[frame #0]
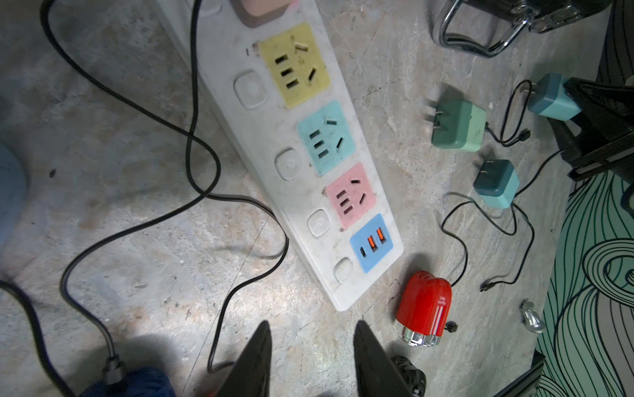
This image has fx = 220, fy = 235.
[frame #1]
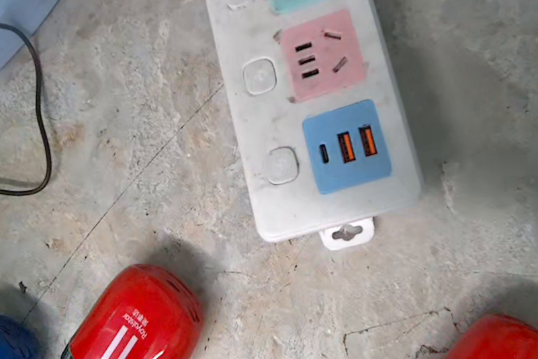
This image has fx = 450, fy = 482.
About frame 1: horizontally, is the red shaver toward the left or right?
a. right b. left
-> b
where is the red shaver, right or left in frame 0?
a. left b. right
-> b
